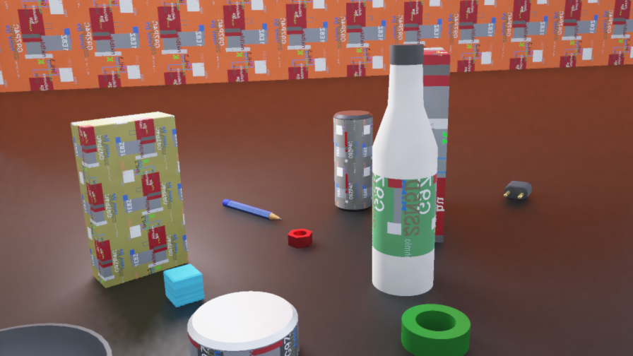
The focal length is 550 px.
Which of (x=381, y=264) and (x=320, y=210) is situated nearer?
(x=381, y=264)

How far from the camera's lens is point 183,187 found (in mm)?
893

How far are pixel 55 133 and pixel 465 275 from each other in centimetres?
120.5

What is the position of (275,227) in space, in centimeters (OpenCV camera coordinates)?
(-5.2, 6.4, 70.3)

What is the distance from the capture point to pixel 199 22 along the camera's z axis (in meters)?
2.520

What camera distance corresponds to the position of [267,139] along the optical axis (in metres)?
1.256

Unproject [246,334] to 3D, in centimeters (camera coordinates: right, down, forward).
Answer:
(-5.1, 11.3, 39.6)

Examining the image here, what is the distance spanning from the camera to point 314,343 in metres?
0.444

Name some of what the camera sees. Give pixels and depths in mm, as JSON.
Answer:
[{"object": "bottle", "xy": [404, 182], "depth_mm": 488}, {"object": "nut", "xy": [300, 238], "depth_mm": 633}, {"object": "plug", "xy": [518, 190], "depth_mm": 781}, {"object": "pencil", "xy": [250, 210], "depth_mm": 749}]

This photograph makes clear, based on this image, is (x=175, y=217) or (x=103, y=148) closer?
(x=103, y=148)

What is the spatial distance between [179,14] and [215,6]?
164mm

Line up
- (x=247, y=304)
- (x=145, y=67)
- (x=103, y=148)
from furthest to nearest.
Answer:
(x=145, y=67) > (x=103, y=148) > (x=247, y=304)

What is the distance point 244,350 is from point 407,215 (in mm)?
196

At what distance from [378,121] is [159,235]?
37.49 inches

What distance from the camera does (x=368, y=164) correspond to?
29.13 inches

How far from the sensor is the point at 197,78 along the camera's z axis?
8.474 feet

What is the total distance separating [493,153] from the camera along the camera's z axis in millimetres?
1064

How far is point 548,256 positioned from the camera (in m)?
0.595
